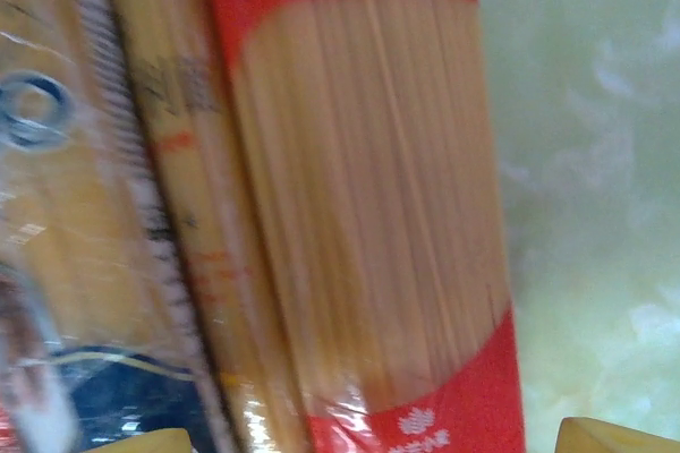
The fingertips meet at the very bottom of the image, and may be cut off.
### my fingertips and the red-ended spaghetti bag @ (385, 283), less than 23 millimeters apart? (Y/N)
N

